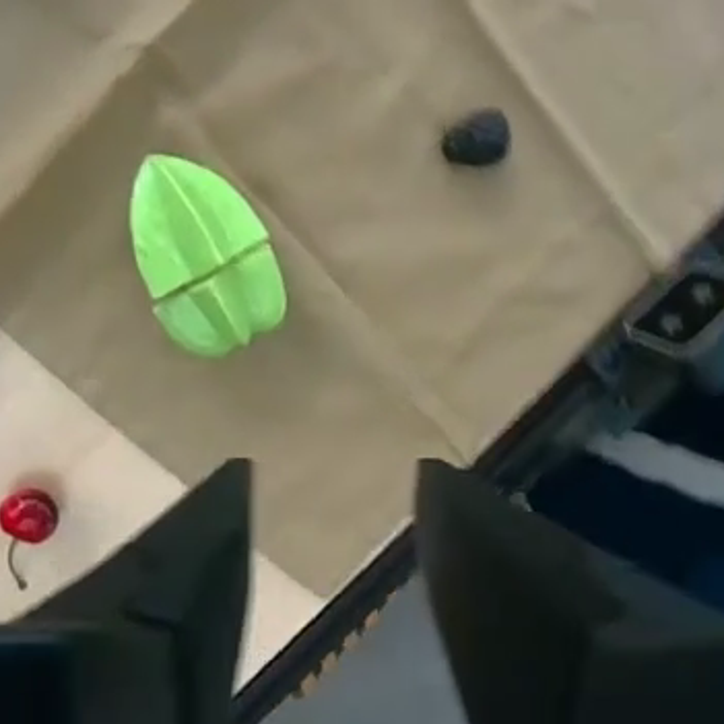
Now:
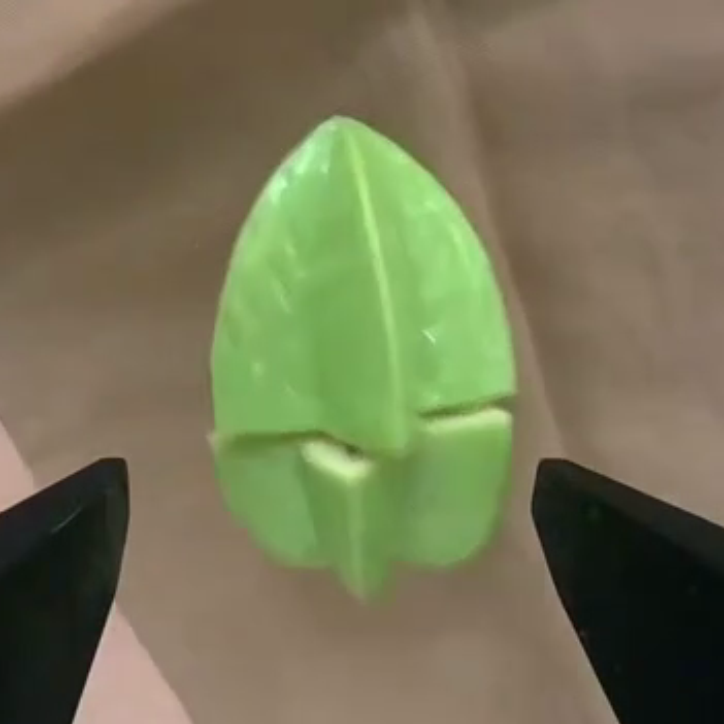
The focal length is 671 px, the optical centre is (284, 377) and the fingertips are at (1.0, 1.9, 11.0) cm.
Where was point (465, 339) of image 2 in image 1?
[237, 220]
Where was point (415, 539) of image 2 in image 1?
[256, 316]
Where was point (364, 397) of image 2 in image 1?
[206, 256]
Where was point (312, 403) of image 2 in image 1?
[188, 268]
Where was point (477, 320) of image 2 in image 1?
[238, 211]
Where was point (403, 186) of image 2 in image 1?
[186, 172]
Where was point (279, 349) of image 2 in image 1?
[163, 250]
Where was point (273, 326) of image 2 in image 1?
[157, 243]
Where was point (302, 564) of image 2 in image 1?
[214, 351]
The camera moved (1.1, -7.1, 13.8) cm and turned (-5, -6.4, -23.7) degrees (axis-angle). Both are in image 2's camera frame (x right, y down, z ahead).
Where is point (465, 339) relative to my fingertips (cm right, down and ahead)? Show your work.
In image 1: (237, 220)
Lens distortion: small
With the camera's turn undone = (237, 220) rotated by (5, 6.4, 23.7) degrees = (391, 167)
Parallax in y = 167 - 339 = -172 px
Pixels from centre = 167 - 377 = -210 px
Depth = (focal length * move down - pixels from centre * move ahead) / parallax = (671 * (-7.1) - (-210) * 13.8) / (-172) = (-4764.1 - (-2898)) / (-172) = -1866.1 / (-172) = 10.8 cm
Right of the camera = (x - centre x) * depth / focal length = (465 - 284) * 10.8 / 671 = 2.9 cm
Down from the camera = (y - centre y) * depth / focal length = (339 - 377) * 10.8 / 671 = -0.6 cm
From the fingertips = (right, down, depth) - fingertips = (2.9, -0.6, 10.8) - (1.0, 1.9, 11.0) = (1.9, -2.5, -0.2) cm
Between the fingers? no
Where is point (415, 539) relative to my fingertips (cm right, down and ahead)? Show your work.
In image 1: (256, 316)
Lens distortion: small
With the camera's turn undone = (256, 316) rotated by (5, 6.4, 23.7) degrees = (369, 267)
Parallax in y = 267 - 539 = -272 px
Pixels from centre = 267 - 377 = -110 px
Depth = (focal length * move down - pixels from centre * move ahead) / parallax = (671 * (-7.1) - (-110) * 13.8) / (-272) = (-4764.1 - (-1518)) / (-272) = -3246.1 / (-272) = 11.9 cm
Right of the camera = (x - centre x) * depth / focal length = (415 - 284) * 11.9 / 671 = 2.3 cm
Down from the camera = (y - centre y) * depth / focal length = (539 - 377) * 11.9 / 671 = 2.9 cm
From the fingertips = (right, down, depth) - fingertips = (2.3, 2.9, 11.9) - (1.0, 1.9, 11.0) = (1.3, 1.0, 0.9) cm
Between the fingers? maybe
